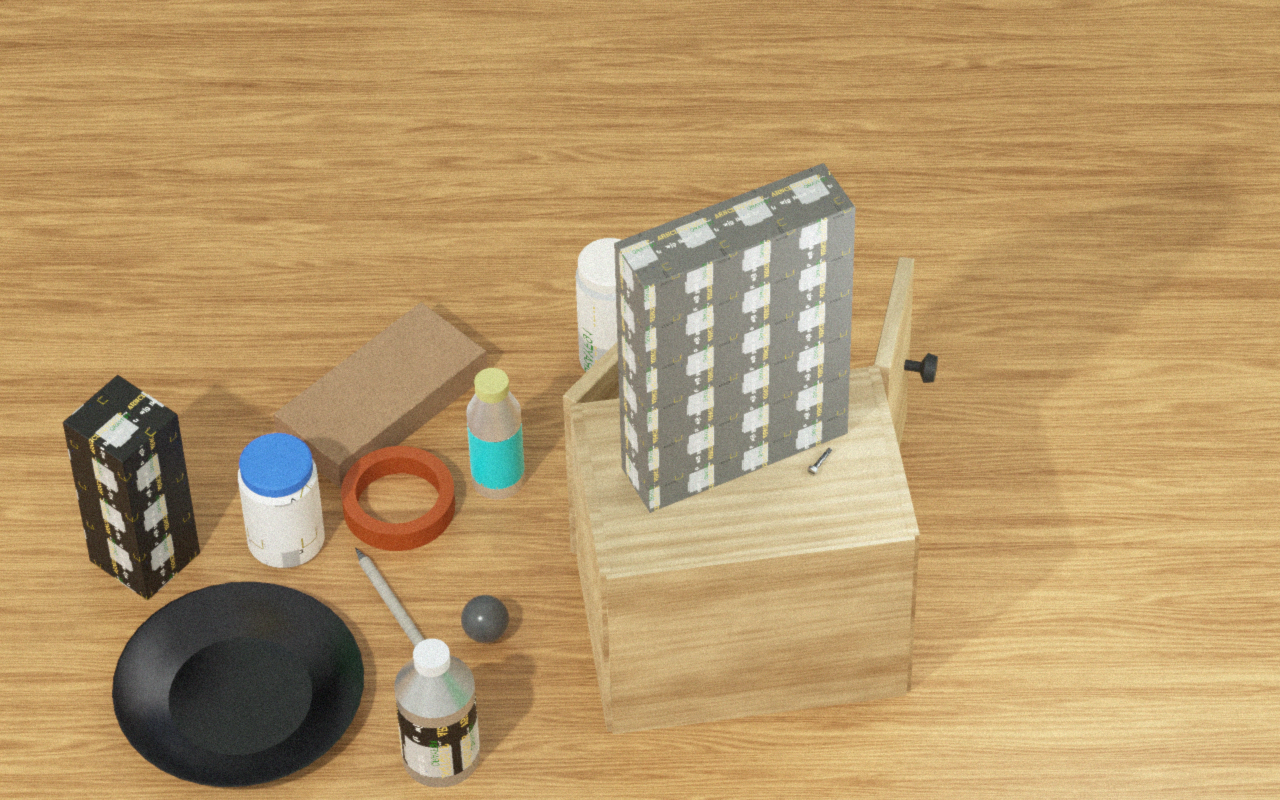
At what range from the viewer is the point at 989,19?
4.128 m

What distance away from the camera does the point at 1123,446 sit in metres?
3.780

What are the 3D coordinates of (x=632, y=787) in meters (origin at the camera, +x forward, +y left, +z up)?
(3.552, 0.006, -0.332)

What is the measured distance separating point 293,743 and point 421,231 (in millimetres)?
604

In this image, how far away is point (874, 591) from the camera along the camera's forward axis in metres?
3.483

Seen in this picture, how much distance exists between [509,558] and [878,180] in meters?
0.570

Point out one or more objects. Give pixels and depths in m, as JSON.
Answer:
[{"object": "box", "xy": [383, 391], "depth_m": 3.789}, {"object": "bottle", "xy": [495, 437], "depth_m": 3.684}]

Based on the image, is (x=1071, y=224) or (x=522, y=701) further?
(x=1071, y=224)

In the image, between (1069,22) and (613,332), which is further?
(1069,22)

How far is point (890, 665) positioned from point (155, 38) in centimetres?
107.3

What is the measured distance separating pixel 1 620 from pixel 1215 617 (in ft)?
3.526

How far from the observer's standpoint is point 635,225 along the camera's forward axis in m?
3.962

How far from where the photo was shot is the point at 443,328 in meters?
3.836

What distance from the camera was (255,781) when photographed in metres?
3.534

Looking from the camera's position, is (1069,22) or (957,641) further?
(1069,22)

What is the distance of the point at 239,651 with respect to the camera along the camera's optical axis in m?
3.646

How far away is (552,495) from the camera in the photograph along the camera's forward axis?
3755 mm

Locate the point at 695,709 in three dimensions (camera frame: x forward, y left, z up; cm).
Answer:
(357.7, -4.8, -26.7)
